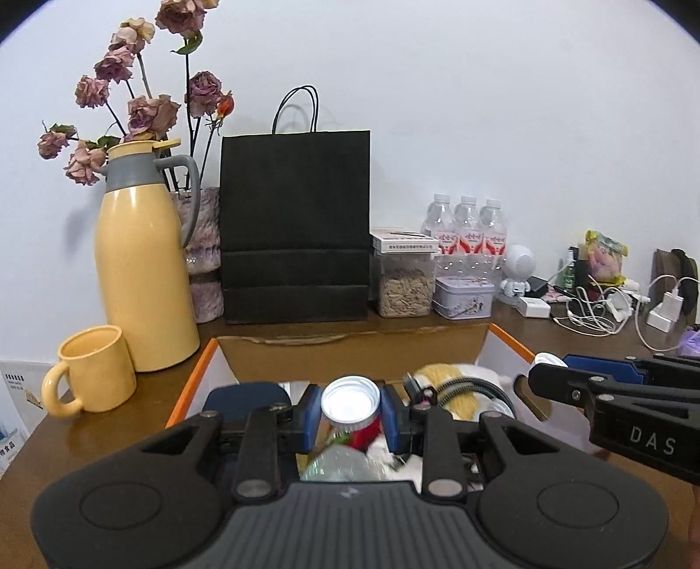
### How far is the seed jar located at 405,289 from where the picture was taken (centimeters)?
Roughly 56.1 centimeters.

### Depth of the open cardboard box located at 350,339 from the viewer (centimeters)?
Approximately 35.2 centimeters.

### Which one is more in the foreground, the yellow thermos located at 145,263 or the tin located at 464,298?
The yellow thermos, it seems.

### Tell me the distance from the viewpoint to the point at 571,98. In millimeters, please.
It's about 553 millimeters away.

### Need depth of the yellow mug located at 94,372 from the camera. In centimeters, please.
Roughly 27.7 centimeters.

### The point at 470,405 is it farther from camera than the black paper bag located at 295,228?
nope

